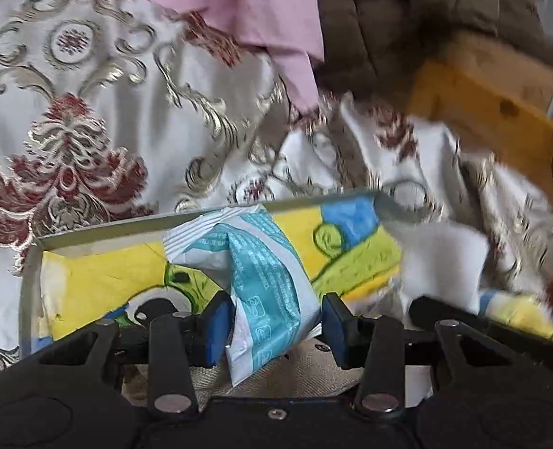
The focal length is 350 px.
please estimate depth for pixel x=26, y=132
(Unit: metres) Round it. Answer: About 0.25 m.
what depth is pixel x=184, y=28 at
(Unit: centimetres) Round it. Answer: It's 36 cm away.
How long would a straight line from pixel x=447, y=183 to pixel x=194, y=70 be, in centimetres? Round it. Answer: Looks like 32 cm.
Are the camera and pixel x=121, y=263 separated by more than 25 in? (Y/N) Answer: N
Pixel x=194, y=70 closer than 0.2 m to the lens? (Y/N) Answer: N
